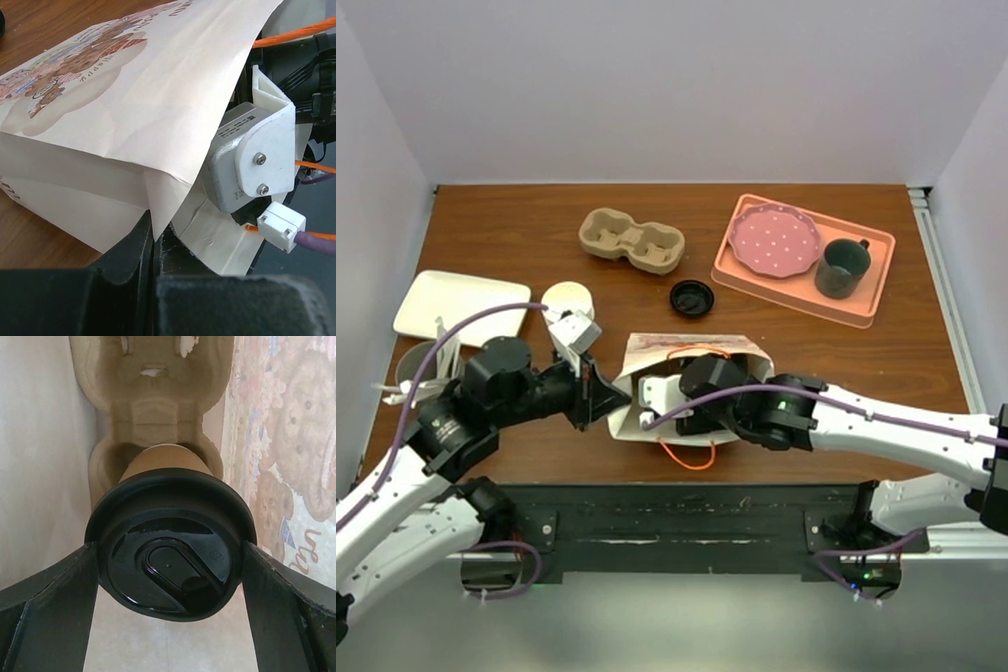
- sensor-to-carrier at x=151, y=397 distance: 21.4 cm
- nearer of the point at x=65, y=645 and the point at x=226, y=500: The point at x=65, y=645
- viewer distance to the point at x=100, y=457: 24.0 cm
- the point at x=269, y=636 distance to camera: 9.2 cm
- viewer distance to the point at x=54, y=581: 9.0 cm
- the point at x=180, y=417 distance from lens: 22.0 cm
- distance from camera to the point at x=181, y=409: 21.8 cm
